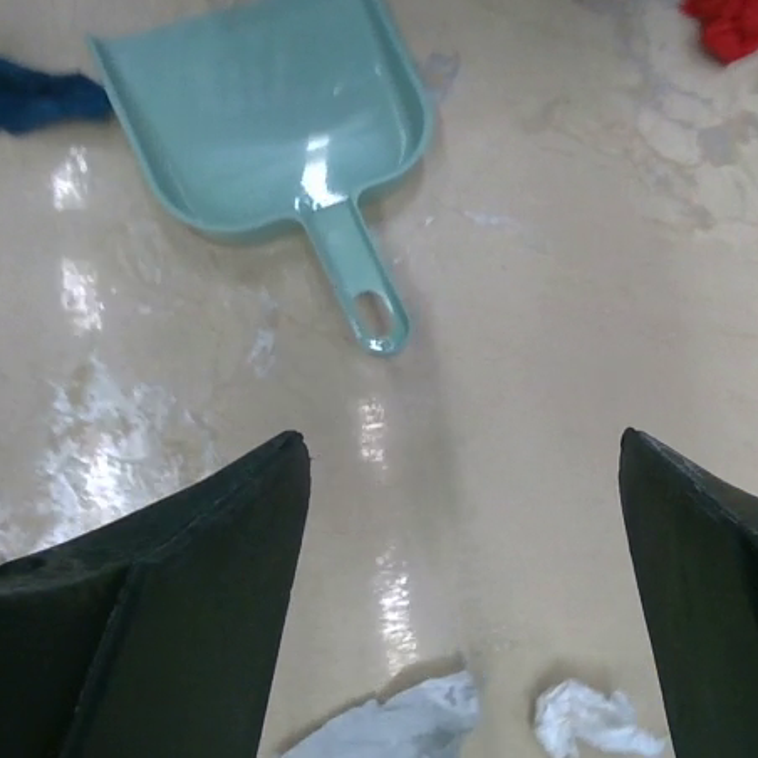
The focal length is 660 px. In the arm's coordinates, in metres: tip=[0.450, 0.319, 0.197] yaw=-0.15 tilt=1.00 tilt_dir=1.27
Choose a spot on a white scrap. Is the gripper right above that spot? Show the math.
White scrap: at (574, 715)
Spot straight below the gripper: (381, 440)
Error right in the picture ~ 0.092 m
Error up in the picture ~ -0.131 m
Picture right, in the arm's axes = (cos(yaw), sin(yaw)) = (cos(-0.15), sin(-0.15)) = (0.989, -0.149)
Picture up, in the arm's axes = (-sin(yaw), cos(yaw)) = (0.149, 0.989)
Move = error right * picture right + error up * picture up = 0.092 * (0.989, -0.149) + (-0.131) * (0.149, 0.989) = (0.071, -0.143) m
Target = tip + move = (0.450, 0.319) + (0.071, -0.143) = (0.521, 0.176) m
Distance to move = sqrt(0.071**2 + (-0.143)**2) = 0.160 m
Lined up (within 0.02 m)? 0.160 >= 0.02, so no
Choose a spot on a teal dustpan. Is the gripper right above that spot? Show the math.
Teal dustpan: at (279, 108)
Spot straight below the gripper: (381, 440)
Error right in the picture ~ -0.055 m
Error up in the picture ~ 0.168 m
Picture right, in the arm's axes = (cos(yaw), sin(yaw)) = (cos(-0.15), sin(-0.15)) = (0.989, -0.149)
Picture up, in the arm's axes = (-sin(yaw), cos(yaw)) = (0.149, 0.989)
Move = error right * picture right + error up * picture up = -0.055 * (0.989, -0.149) + 0.168 * (0.149, 0.989) = (-0.029, 0.174) m
Target = tip + move = (0.450, 0.319) + (-0.029, 0.174) = (0.421, 0.493) m
Distance to move = sqrt((-0.029)**2 + 0.174**2) = 0.176 m
Lined up (within 0.02 m)? 0.176 >= 0.02, so no
